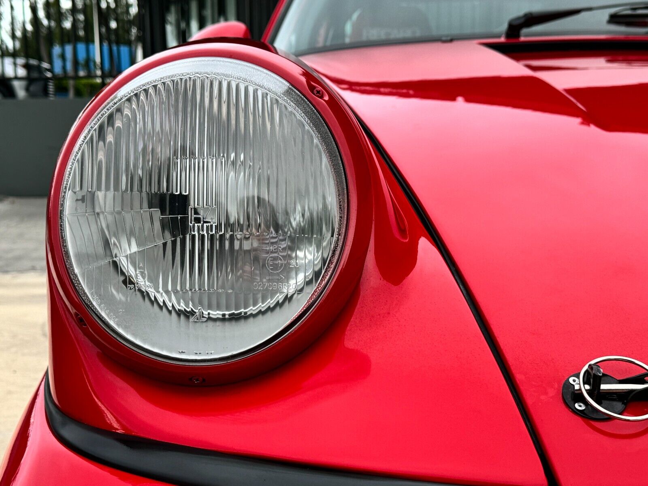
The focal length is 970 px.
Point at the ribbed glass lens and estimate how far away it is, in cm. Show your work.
Pixel: (203, 210)
Opposite edges: (157, 356), (250, 65)
Apparent size = √((250 − 157)² + (356 − 65)²) = 305 px
Real size ≈ 18.0 cm
Depth = focal length × real size ÷ apparent size = 970 × 18.0 ÷ 305 = 57.2 cm
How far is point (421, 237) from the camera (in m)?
0.60
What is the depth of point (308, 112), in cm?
57.5
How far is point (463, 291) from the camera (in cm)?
57.8
